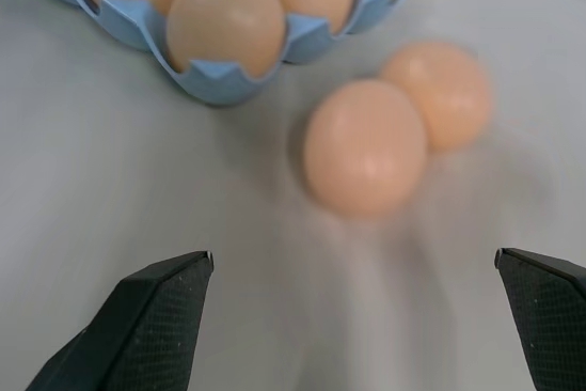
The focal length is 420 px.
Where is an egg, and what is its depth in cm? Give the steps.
Location: (444, 81)
Edges: (411, 44), (476, 137)
Span in pixels = sqrt((476 - 411)^2 + (137 - 44)^2) = 113 px
Real span ≈ 4.4 cm
Distance = focal length * real span / span in pixels = 420 * 4.4 / 113 = 16.4 cm
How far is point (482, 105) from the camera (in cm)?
16.2
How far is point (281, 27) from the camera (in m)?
0.151
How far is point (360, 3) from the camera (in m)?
0.180
